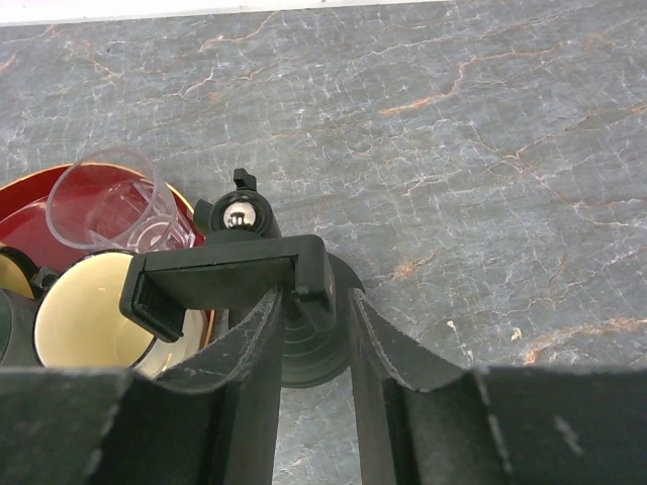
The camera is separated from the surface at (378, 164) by 14.7 inches.
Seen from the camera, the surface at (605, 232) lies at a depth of 12.7 inches.
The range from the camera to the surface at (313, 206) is 14.3 inches.
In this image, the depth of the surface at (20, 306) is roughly 10.4 inches.
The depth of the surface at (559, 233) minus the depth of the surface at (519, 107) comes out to -2.2 inches.
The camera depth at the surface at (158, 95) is 17.6 inches.
